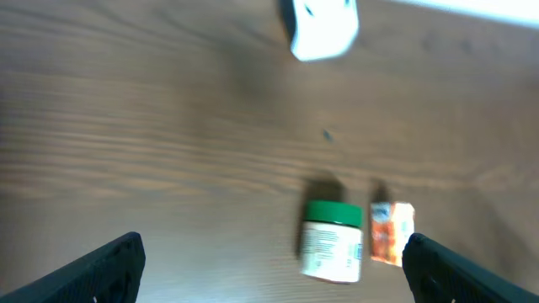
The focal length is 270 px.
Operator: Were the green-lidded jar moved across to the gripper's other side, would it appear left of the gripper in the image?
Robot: Yes
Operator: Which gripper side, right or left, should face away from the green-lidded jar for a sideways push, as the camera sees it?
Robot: Left
